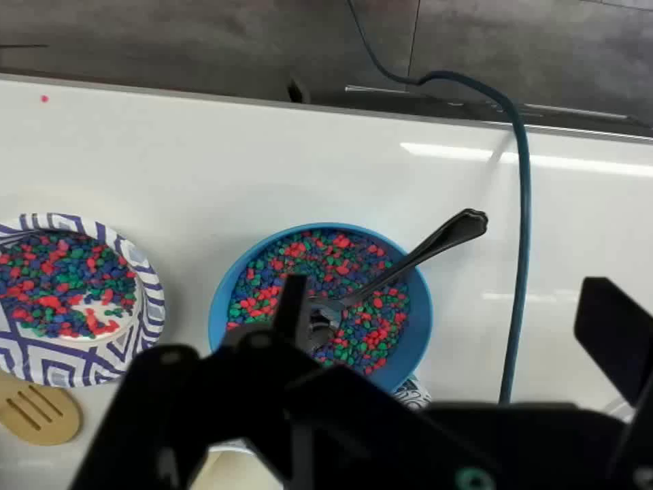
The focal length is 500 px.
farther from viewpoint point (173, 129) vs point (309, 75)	Point (309, 75)
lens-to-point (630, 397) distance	13 centimeters
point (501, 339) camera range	49 centimeters
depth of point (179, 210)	41 centimeters
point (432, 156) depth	42 centimeters
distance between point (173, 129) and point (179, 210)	6 centimeters
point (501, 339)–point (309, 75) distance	87 centimeters
